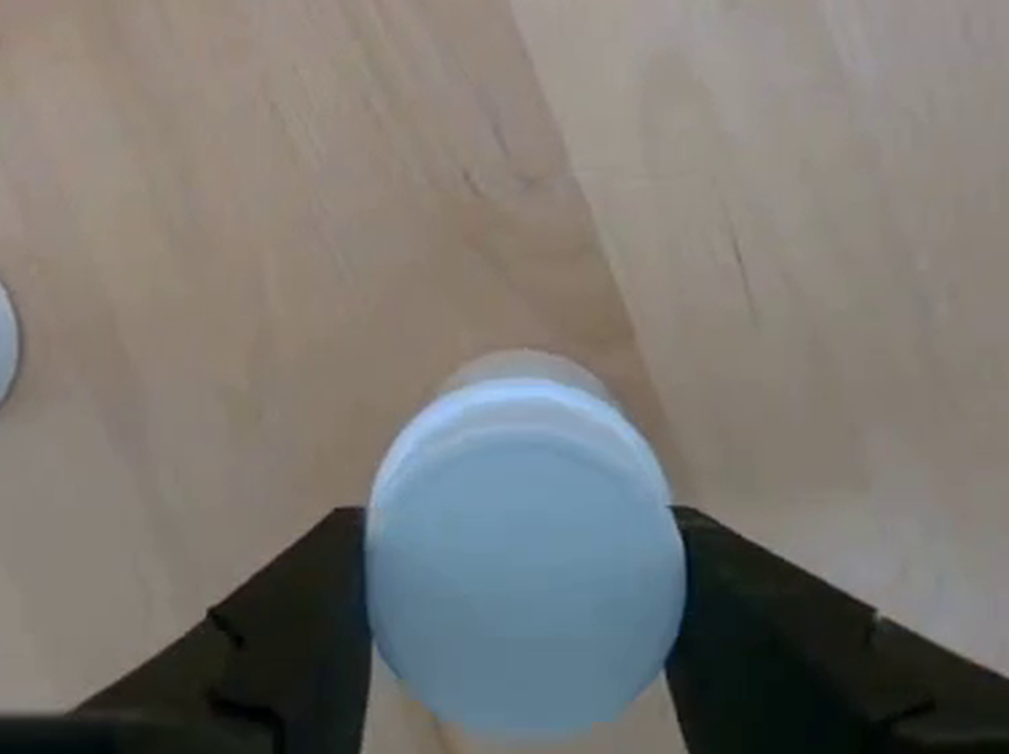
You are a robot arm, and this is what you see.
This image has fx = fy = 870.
Prompt: Would you mind estimating how wide the round white cap at (x=523, y=538) is? Give it in m.
Response: 0.033

Prompt: Say the depth of the round white cap at (x=523, y=538). Give it in m.
Response: 0.090

